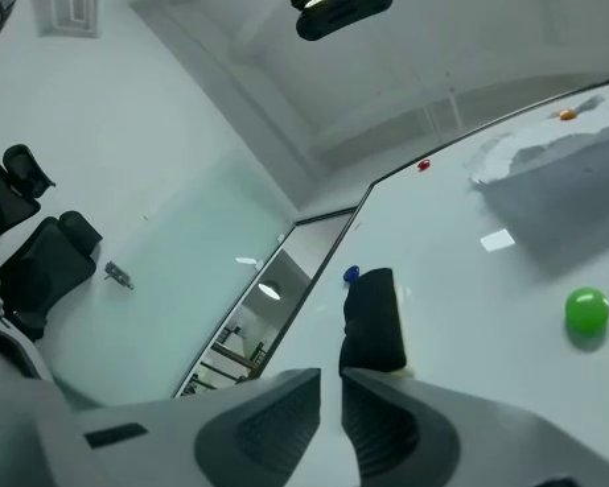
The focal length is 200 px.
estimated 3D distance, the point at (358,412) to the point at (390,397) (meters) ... 0.026
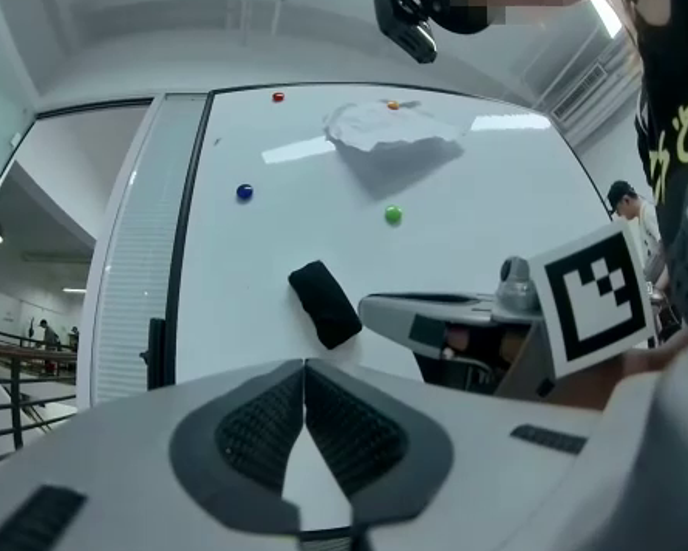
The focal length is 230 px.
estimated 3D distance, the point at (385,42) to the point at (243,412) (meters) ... 2.340
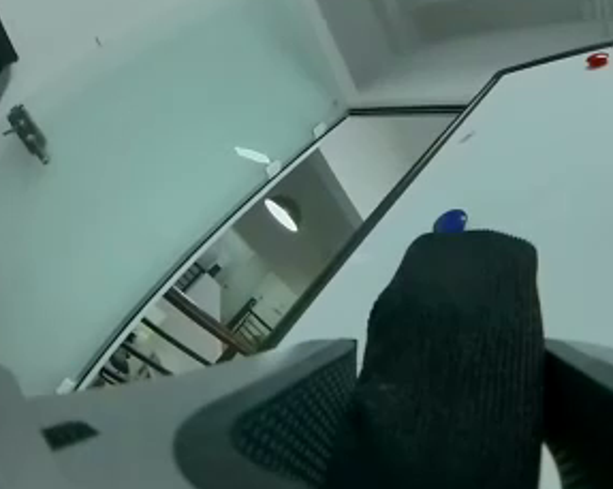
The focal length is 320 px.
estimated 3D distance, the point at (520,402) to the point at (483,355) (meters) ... 0.020
